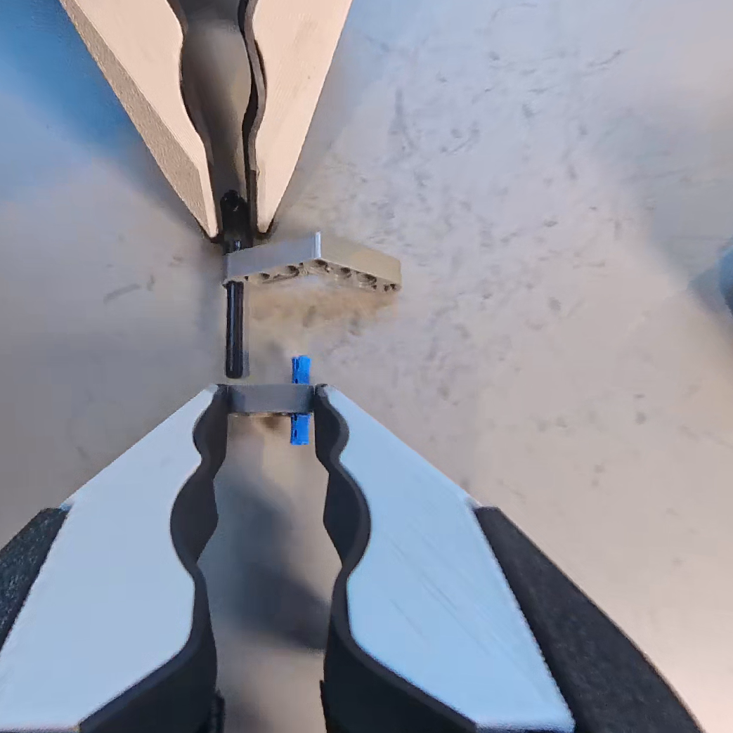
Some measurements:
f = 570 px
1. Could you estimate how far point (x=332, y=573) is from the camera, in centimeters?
14.8 cm
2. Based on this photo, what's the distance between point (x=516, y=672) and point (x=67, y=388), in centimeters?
13.7 cm
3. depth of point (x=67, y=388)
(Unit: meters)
0.151 m
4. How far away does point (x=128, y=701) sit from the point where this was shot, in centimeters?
5.6 cm
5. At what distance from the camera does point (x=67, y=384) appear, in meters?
0.152 m
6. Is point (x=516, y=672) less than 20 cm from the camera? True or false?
true
